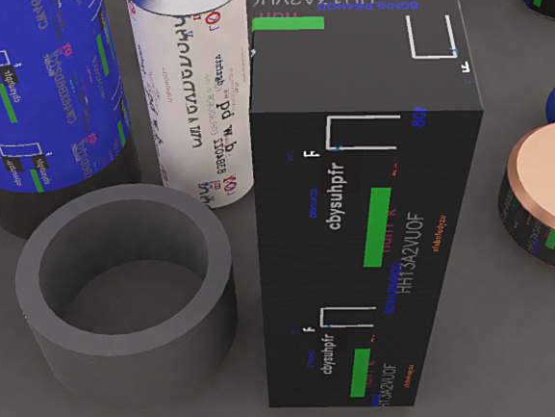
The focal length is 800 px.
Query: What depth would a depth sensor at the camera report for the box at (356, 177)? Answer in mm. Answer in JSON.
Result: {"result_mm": 247}
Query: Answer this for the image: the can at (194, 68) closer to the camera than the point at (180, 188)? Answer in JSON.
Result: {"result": true}
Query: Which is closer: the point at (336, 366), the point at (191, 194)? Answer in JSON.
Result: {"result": "point at (336, 366)"}
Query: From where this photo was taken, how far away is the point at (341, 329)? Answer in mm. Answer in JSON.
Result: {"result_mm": 313}
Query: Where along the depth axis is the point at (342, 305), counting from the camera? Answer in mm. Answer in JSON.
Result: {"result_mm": 300}
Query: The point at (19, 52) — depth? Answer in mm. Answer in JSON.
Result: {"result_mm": 340}
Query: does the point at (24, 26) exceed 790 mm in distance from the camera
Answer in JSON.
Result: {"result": false}
